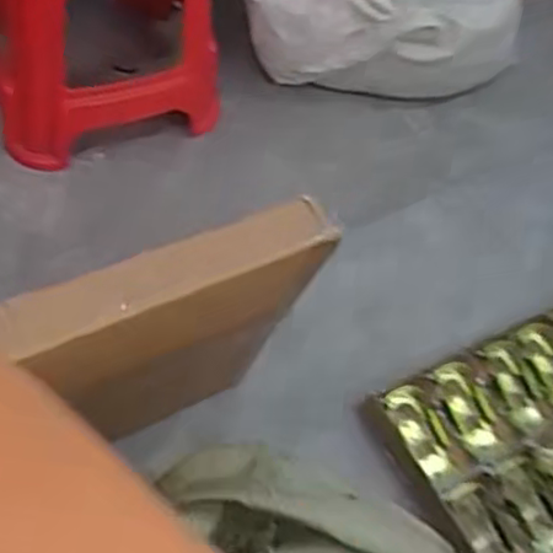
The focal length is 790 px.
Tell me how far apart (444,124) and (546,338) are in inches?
17.97

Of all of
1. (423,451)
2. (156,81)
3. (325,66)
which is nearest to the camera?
(423,451)

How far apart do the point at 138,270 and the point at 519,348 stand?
715mm

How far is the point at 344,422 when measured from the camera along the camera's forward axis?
3.569ft

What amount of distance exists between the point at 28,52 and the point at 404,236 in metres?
0.695

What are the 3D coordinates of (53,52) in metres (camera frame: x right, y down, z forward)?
(-0.358, -0.360, 1.236)

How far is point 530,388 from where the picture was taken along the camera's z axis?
3.774ft

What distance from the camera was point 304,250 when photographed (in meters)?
0.694

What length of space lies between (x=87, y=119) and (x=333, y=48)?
42.4 cm

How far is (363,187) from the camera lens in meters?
1.415

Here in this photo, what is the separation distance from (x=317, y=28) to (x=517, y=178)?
1.392 ft

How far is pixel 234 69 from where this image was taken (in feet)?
4.470

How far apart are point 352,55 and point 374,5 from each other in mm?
109

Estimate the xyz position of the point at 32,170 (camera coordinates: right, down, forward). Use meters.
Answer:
(-0.403, -0.175, 1.279)

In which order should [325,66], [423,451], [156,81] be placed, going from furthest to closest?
[325,66] → [156,81] → [423,451]

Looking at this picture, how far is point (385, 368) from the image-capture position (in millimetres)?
1233

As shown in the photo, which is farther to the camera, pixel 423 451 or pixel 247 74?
pixel 247 74

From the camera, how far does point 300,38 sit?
1.302 meters

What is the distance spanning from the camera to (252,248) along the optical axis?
67.8cm

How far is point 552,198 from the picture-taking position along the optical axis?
1.351 metres

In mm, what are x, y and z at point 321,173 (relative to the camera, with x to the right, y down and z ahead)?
(80, -185, 1416)

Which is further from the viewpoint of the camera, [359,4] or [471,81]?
[471,81]

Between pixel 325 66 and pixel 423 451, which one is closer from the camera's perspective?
pixel 423 451
